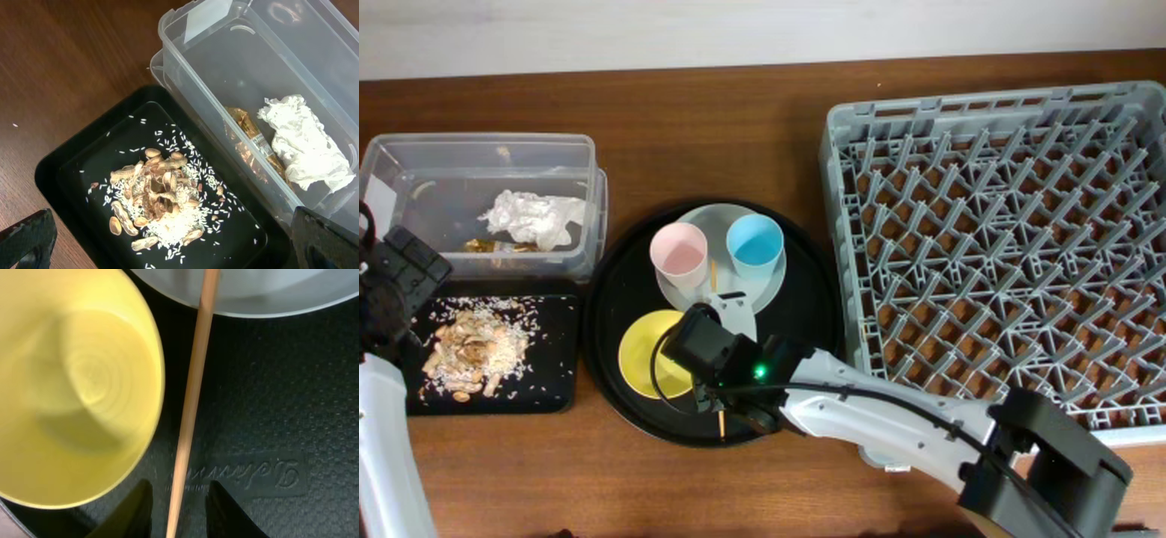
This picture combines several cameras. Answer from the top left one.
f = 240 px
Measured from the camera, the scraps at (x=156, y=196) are 11.9 inches away.
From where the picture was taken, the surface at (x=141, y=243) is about 11.8 inches away.
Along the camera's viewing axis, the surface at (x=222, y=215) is 12.5 inches out.
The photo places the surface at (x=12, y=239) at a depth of 2.7 inches.
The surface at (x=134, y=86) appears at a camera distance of 13.4 inches.
